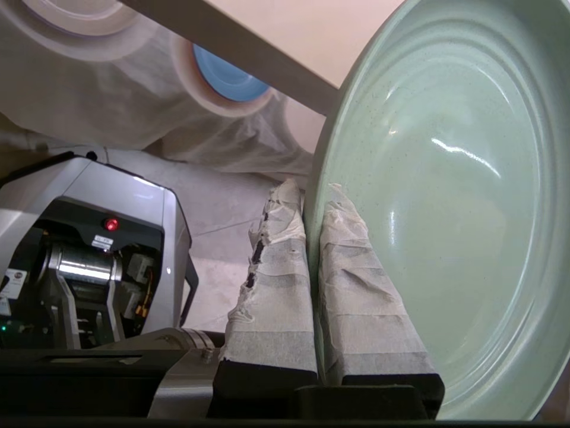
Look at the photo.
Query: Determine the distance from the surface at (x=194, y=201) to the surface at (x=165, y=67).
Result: From the surface at (x=194, y=201) to the surface at (x=165, y=67) it is 26.3 inches.
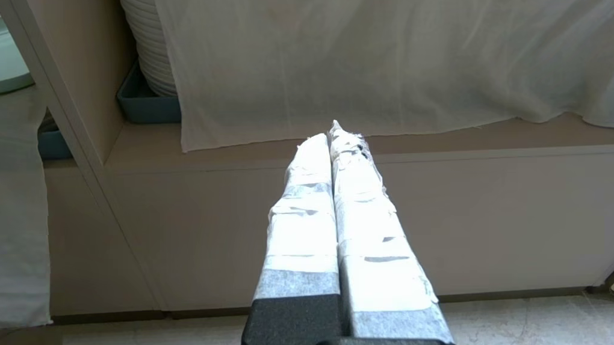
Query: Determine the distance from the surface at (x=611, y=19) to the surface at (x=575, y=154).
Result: From the surface at (x=611, y=19) to the surface at (x=575, y=154) it is 6.7 inches.
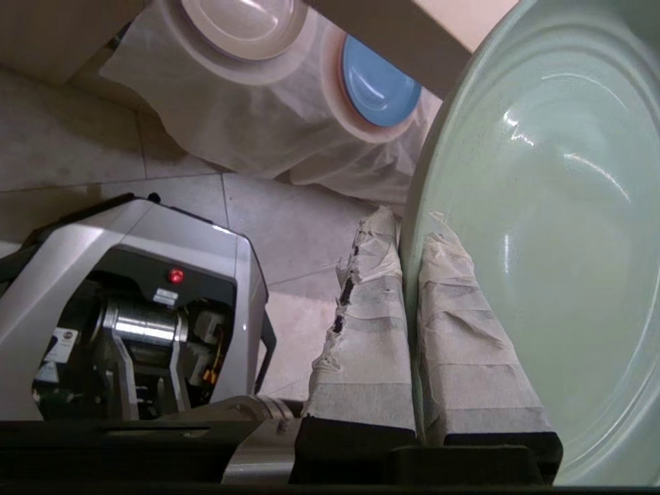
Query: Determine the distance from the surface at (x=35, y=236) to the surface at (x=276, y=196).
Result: From the surface at (x=35, y=236) to the surface at (x=276, y=196) it is 23.8 inches.
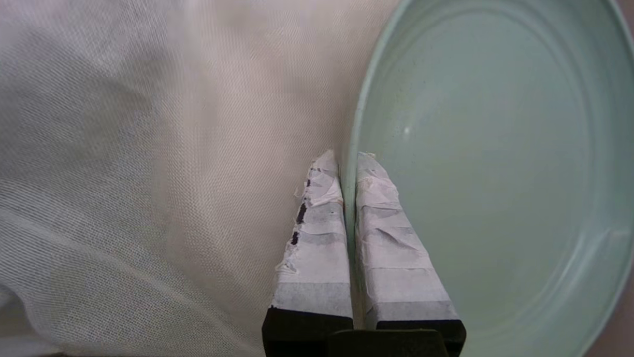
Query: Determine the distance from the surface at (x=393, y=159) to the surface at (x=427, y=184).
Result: From the surface at (x=393, y=159) to the surface at (x=427, y=184) it is 1.0 inches.
